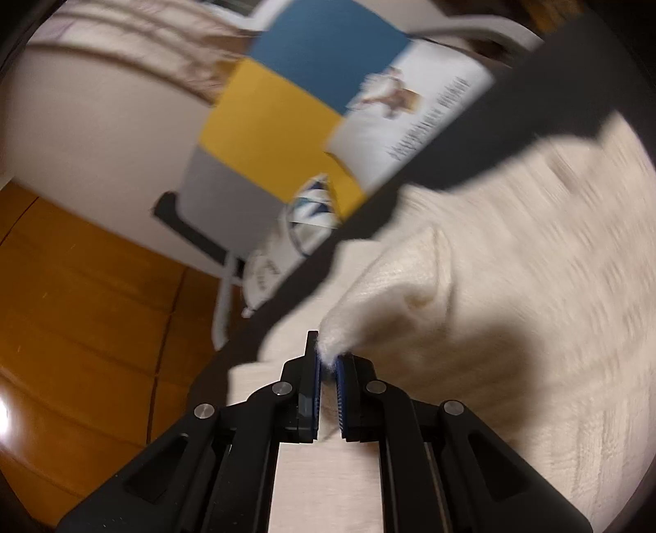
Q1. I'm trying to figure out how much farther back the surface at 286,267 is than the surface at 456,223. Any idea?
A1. about 0.560 m

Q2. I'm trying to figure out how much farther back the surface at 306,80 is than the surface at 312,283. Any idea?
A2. about 0.270 m

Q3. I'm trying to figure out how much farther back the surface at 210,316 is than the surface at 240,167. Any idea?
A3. about 0.597 m

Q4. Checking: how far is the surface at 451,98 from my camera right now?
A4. about 0.399 m

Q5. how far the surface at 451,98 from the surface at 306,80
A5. about 0.440 m

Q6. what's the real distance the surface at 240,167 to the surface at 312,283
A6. about 0.692 m

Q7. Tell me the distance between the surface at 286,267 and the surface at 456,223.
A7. about 0.595 m

